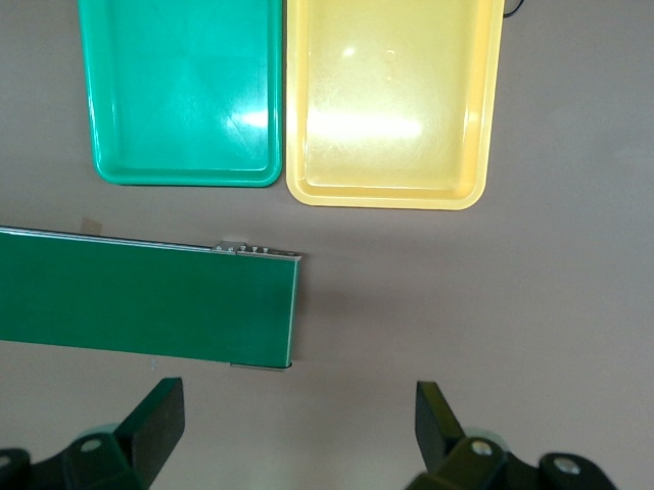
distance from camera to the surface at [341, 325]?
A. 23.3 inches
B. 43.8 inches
A.
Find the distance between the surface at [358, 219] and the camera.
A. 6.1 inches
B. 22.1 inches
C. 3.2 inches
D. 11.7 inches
B.
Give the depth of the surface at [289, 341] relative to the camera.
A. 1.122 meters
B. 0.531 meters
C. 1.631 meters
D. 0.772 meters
B.
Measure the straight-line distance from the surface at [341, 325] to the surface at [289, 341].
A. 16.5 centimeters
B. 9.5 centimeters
B.
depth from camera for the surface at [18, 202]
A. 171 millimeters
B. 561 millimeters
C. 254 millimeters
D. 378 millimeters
B.
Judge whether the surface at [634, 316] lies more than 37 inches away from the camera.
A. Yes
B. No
B.
